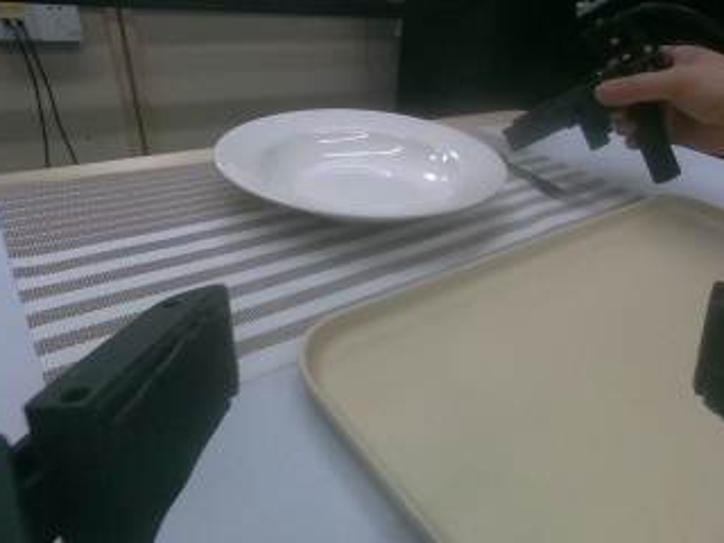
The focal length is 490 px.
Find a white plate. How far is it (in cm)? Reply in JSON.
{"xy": [349, 164], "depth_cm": 41.9}
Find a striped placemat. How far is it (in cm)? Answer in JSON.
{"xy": [118, 238], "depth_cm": 29.9}
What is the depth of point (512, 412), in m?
0.213
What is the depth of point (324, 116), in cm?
43.8
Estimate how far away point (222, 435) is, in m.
0.190
